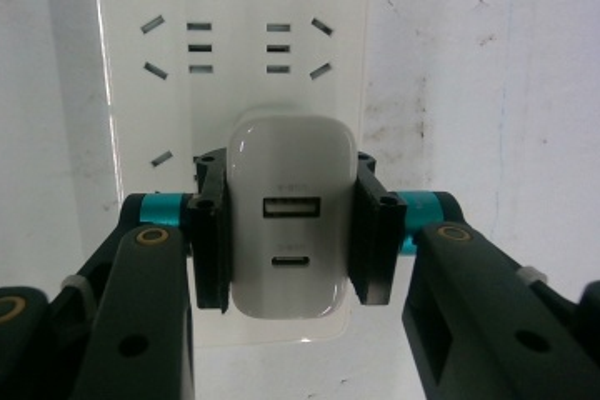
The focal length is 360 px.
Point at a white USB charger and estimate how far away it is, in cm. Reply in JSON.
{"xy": [285, 220], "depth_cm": 9.3}
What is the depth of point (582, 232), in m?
0.184
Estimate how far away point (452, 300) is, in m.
0.060
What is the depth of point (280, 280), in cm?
9.8
